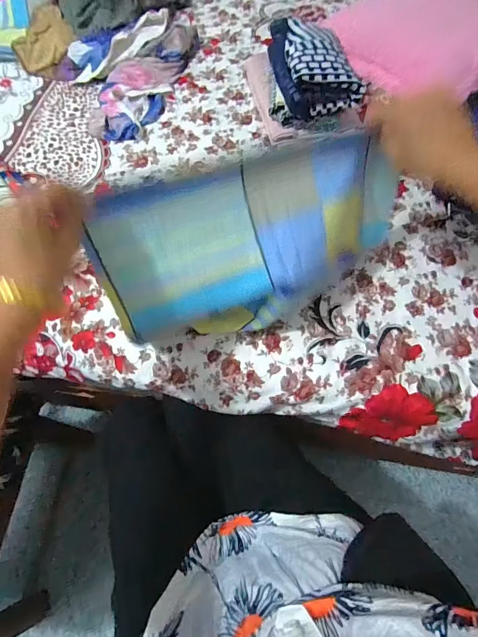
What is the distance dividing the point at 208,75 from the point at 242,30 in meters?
0.171

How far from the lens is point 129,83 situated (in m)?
0.647

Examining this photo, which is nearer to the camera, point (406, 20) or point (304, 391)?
point (304, 391)

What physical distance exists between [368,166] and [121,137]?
0.439 metres

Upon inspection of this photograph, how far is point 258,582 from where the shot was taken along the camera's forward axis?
33.7cm

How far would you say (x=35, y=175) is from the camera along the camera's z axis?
569 millimetres

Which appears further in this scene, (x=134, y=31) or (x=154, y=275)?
(x=134, y=31)

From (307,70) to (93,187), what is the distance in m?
0.382

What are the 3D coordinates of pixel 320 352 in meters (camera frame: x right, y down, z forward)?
(0.105, 0.044, 0.445)

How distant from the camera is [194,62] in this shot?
718 mm

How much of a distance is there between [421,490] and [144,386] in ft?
2.261

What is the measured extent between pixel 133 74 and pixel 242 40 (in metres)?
0.267

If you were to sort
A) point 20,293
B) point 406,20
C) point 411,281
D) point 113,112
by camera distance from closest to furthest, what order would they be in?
point 20,293
point 411,281
point 113,112
point 406,20

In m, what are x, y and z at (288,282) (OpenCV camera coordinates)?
(0.053, -0.039, 0.375)

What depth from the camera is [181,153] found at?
60.3cm

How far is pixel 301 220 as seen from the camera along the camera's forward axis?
37.3 centimetres

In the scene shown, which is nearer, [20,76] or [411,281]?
[411,281]

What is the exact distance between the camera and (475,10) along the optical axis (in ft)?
2.169

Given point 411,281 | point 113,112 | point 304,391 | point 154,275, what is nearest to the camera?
point 154,275

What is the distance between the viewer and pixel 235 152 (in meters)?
0.604

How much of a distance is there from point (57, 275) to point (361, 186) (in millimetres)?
341

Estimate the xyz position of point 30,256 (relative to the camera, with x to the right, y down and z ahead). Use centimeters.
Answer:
(-15.4, -4.6, 25.6)

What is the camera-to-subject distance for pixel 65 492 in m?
0.762
